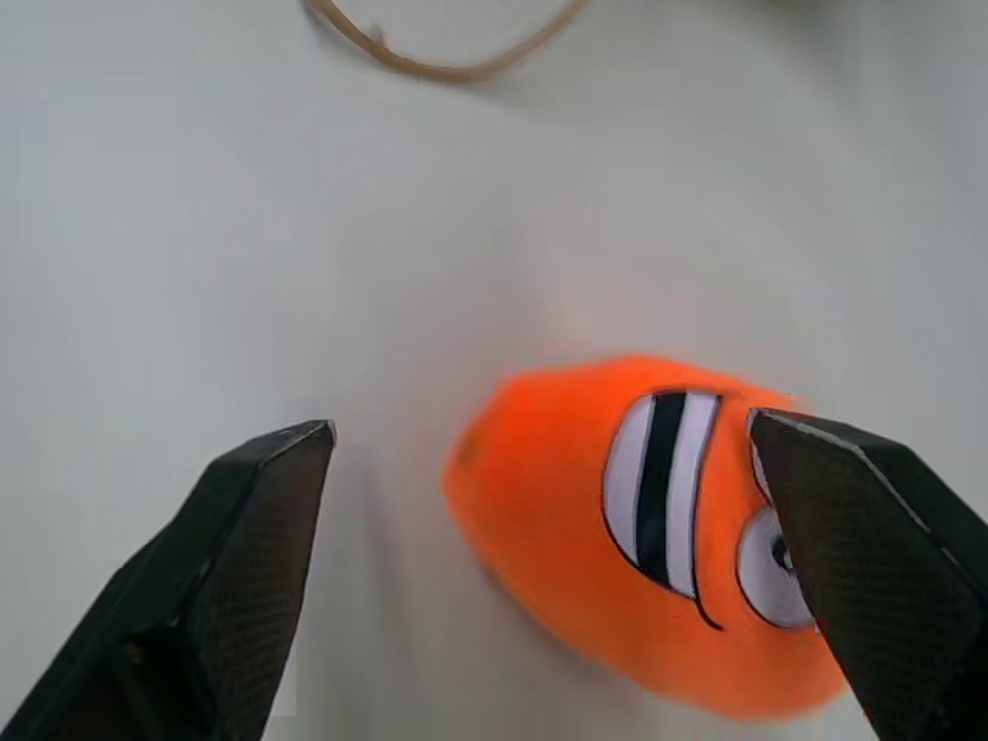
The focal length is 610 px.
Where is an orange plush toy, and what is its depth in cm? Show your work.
Pixel: (602, 487)
Endpoints: (603, 362), (663, 693)
Size in the image = sqrt((663 - 603)**2 + (693 - 362)**2) = 336 px
Actual size ~ 6.3 cm
Distance from the camera = focal length * actual size / size in the image = 610 * 6.3 / 336 = 11.4 cm
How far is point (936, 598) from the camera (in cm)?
6.2
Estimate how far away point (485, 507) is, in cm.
12.3
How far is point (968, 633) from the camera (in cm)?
5.8
